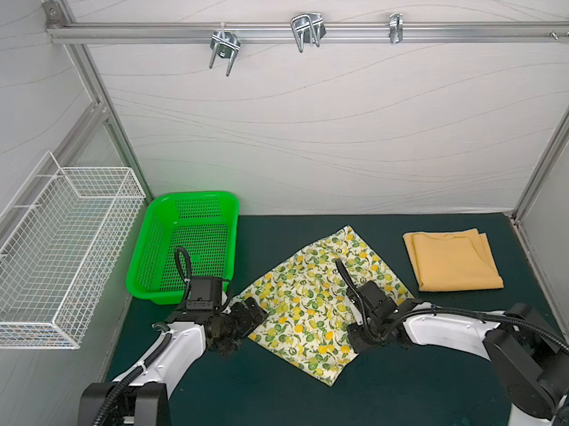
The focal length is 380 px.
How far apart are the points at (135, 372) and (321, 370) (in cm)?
47.3
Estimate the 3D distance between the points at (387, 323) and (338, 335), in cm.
28.5
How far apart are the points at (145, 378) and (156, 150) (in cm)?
80.3
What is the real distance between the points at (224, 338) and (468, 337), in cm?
46.4
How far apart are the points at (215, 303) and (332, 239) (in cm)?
51.6
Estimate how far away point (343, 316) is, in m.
0.99
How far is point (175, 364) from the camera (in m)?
0.53
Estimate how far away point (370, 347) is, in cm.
87.3
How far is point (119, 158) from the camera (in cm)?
105.9
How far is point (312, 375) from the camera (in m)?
0.89
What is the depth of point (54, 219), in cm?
75.5
